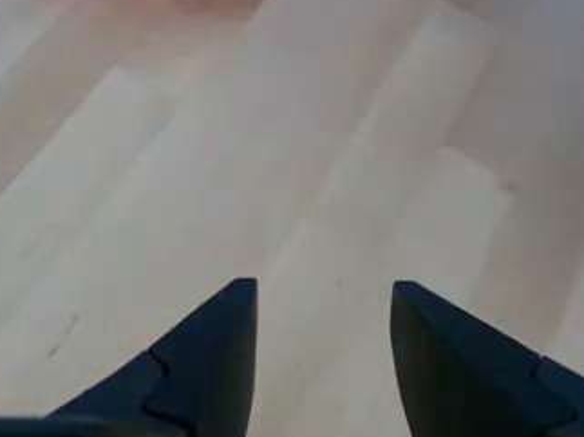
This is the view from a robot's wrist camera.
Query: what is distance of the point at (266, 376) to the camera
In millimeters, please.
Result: 280 mm
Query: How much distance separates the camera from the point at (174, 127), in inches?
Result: 12.8 in
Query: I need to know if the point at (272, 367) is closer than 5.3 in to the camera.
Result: no
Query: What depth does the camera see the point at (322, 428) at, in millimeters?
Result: 273 mm
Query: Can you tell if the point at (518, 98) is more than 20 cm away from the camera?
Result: yes
